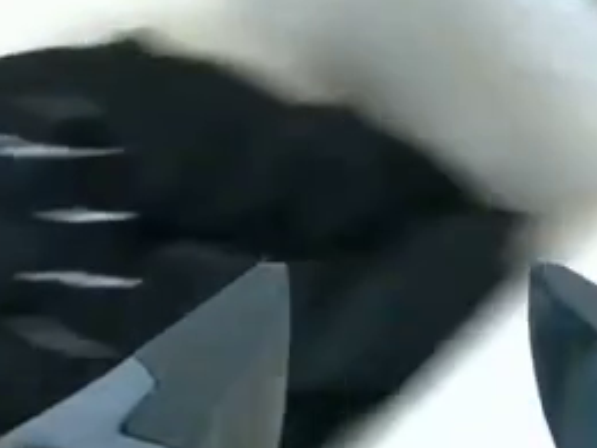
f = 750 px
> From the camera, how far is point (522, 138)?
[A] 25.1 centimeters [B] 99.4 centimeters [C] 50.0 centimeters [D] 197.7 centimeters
[A] 25.1 centimeters
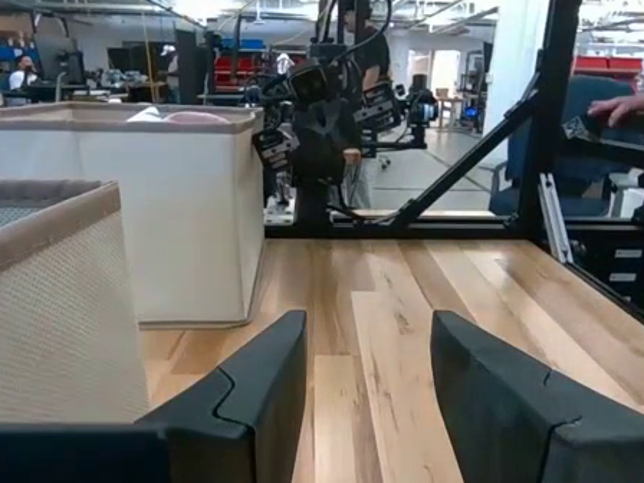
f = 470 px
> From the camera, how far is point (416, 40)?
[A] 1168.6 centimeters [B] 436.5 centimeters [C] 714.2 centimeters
[B] 436.5 centimeters
